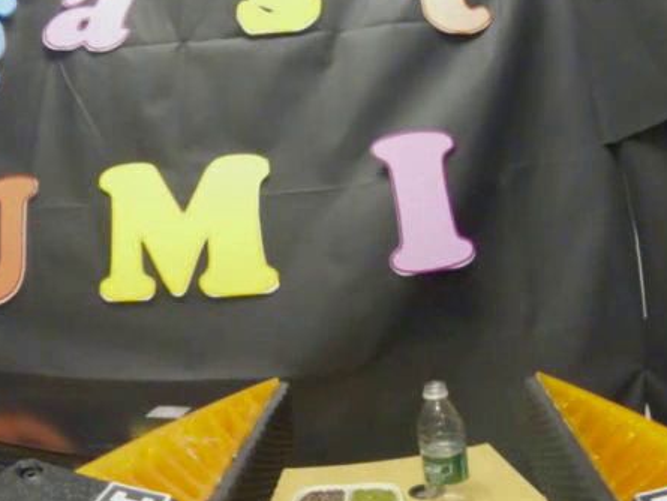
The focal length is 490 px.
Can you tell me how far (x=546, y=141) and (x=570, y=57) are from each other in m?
0.268

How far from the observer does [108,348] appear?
0.859 meters

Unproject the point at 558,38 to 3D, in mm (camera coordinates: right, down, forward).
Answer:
(530, -571, 963)

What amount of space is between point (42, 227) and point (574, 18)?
4.371 ft

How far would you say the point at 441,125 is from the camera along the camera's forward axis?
36.70 inches

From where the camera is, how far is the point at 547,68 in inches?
37.73

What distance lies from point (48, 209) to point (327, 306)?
604 millimetres

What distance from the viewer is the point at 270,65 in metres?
0.943

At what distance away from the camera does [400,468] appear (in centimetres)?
73.7

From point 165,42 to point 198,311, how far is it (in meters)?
0.652

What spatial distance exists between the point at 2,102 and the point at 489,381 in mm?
1232

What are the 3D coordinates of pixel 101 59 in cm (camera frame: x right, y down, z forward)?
(-53.9, -45.7, 91.6)

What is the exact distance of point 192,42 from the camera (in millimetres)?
944

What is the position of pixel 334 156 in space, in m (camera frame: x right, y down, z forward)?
(0.001, -0.207, 0.931)

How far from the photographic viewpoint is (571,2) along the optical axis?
0.955m

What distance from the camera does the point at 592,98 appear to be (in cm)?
94.9

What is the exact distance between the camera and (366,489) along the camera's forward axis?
0.655 metres

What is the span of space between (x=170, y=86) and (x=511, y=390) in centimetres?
100.3
